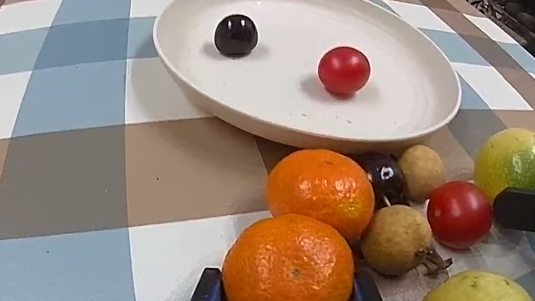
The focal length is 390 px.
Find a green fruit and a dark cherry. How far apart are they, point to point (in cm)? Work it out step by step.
Green fruit: at (518, 158), depth ≈ 19.4 cm
Dark cherry: at (236, 37), depth ≈ 27.3 cm
Gap in the image plane ≈ 19.6 cm
Depth gap = 27.3 - 19.4 = 7.9 cm
Straight-line distance = √(gap in the image plane² + depth gap²) = √(19.6² + 7.9²) = 21.1 cm
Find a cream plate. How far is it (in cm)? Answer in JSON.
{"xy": [271, 93], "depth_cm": 26.8}
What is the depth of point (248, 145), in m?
0.229
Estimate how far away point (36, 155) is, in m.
0.195
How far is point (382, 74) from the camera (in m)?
0.311
